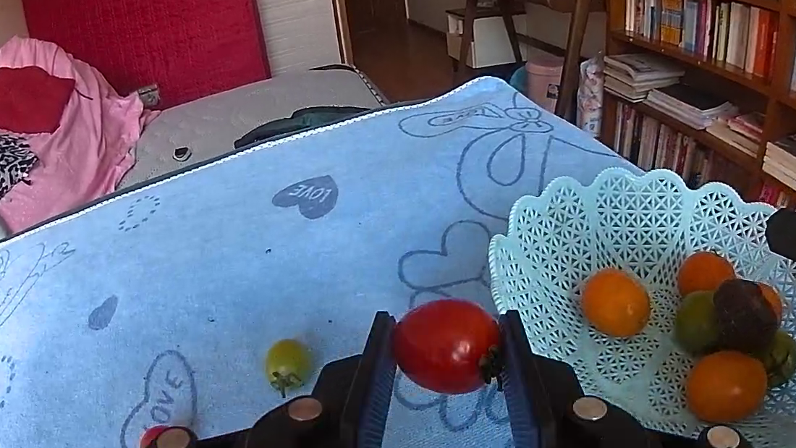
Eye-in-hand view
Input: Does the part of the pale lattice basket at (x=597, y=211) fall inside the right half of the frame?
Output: Yes
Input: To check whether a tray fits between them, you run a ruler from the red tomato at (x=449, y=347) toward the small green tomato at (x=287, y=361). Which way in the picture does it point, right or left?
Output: Left
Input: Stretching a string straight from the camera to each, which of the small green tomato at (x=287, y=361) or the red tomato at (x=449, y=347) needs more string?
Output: The small green tomato
